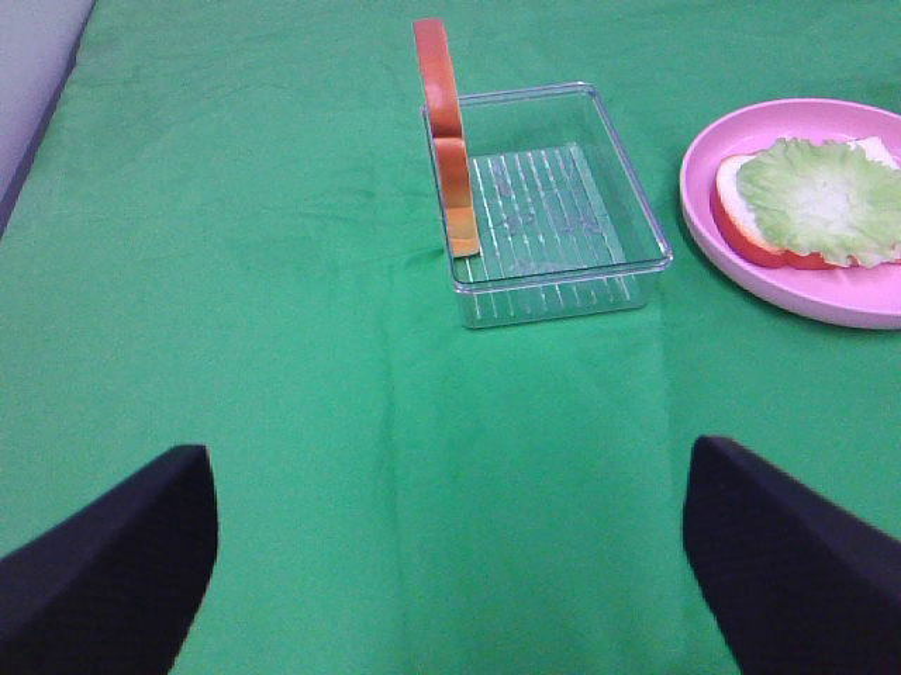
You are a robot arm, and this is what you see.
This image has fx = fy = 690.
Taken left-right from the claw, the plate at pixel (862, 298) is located 26.4 centimeters to the right.
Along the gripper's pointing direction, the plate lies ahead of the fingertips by 30.7 centimeters.
